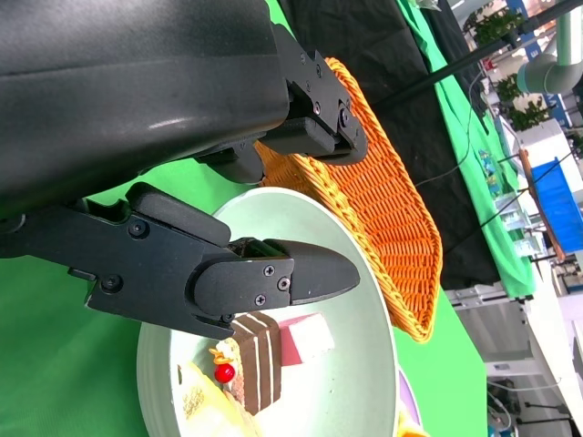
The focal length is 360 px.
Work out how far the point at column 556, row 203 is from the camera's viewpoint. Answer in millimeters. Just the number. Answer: 970
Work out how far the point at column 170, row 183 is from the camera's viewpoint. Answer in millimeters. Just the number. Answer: 285
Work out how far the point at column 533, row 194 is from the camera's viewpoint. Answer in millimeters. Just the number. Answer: 968
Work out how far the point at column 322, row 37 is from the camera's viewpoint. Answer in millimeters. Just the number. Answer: 828
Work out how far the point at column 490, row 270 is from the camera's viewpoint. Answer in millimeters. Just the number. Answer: 963
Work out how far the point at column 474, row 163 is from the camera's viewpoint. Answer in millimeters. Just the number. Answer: 889
